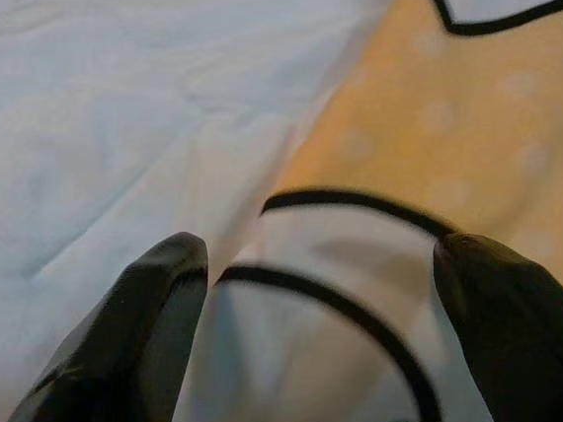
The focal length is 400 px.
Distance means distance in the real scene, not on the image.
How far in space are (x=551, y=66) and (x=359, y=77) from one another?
0.062 metres

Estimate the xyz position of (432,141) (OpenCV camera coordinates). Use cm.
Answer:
(4.6, -2.1, 12.1)

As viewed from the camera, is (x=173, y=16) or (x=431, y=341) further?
(x=173, y=16)

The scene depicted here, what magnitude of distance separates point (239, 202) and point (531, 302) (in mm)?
88

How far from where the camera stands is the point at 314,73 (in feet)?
0.523

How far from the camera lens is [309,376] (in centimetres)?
10.4

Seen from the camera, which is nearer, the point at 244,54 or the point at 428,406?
the point at 428,406

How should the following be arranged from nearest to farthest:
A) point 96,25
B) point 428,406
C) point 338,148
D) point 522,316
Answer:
point 522,316 < point 428,406 < point 338,148 < point 96,25

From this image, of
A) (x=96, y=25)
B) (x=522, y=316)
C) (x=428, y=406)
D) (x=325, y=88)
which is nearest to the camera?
(x=522, y=316)

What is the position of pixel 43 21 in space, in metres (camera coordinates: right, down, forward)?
(-0.106, -0.085, 0.182)

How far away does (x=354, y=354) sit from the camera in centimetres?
10.5

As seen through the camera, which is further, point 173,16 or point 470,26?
point 173,16

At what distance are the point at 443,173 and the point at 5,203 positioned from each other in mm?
136

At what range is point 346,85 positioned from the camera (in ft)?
0.451

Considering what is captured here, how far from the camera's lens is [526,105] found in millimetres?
122

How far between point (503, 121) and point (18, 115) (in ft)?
0.543

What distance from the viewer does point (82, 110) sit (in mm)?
151

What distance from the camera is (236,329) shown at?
0.360ft

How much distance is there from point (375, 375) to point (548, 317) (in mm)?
51

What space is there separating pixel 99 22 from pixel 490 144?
170 millimetres

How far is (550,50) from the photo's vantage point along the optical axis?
0.132 meters

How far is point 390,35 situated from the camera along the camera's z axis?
0.142 m

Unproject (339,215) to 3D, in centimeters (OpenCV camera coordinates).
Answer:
(1.6, 0.1, 11.4)
